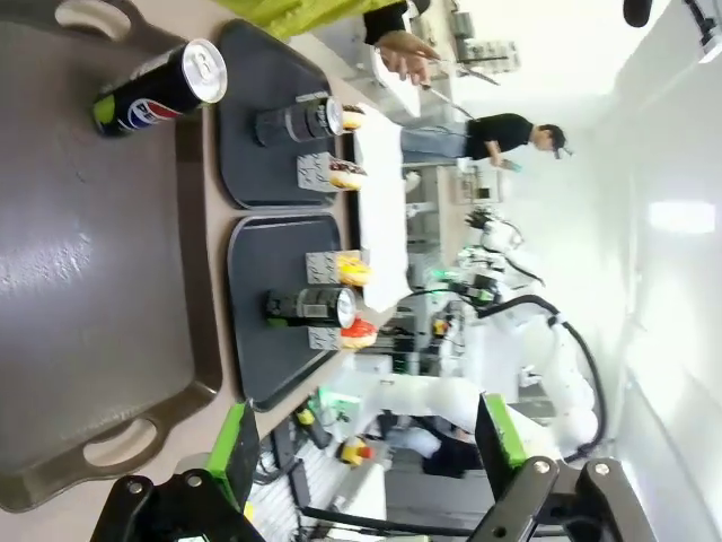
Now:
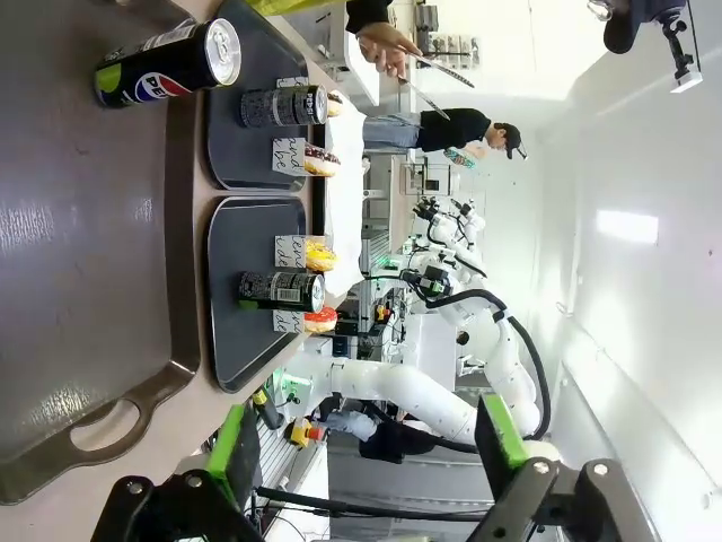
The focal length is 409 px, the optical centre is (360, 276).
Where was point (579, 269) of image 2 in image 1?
[637, 266]
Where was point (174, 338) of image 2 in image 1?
[196, 359]
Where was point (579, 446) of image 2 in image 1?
[643, 453]
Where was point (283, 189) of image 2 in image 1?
[312, 205]
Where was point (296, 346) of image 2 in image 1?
[337, 363]
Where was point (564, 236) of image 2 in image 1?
[620, 236]
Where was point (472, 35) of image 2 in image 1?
[510, 39]
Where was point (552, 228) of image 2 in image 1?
[607, 228]
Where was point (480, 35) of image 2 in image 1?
[516, 38]
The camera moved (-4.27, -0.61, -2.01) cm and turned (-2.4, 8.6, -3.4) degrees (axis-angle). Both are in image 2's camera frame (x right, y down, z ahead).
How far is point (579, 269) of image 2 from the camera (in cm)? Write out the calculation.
In image 1: (637, 266)
Lens distortion: too large to triangulate
Estimated depth ≈ 357.9 cm
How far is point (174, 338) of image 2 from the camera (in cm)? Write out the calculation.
In image 1: (196, 359)
Lens distortion: too large to triangulate
Estimated depth ≈ 40.1 cm
